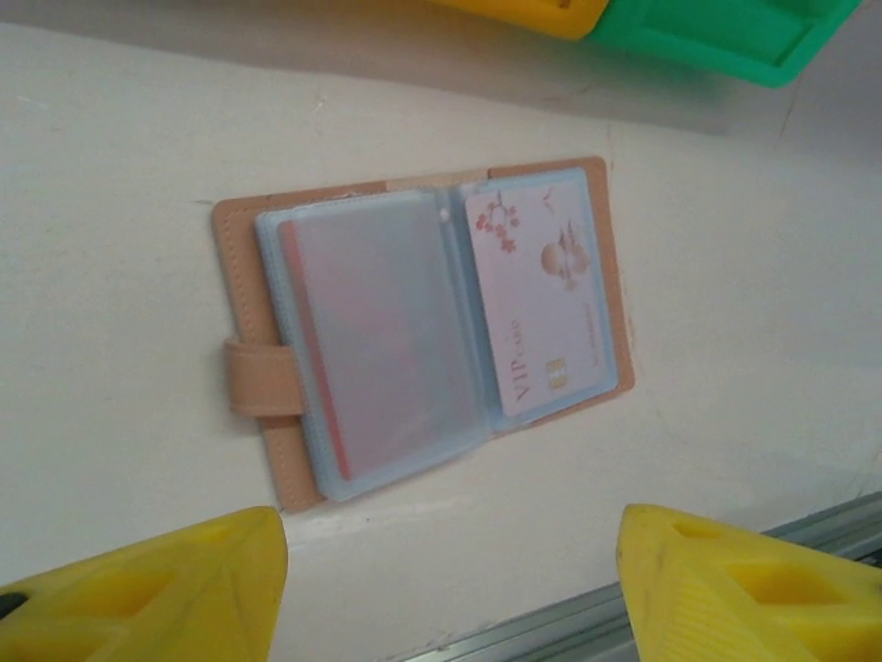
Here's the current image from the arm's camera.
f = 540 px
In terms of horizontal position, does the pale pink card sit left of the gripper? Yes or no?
no
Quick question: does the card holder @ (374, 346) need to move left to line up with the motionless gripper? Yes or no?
no
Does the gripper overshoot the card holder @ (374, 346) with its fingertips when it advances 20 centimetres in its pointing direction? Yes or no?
yes
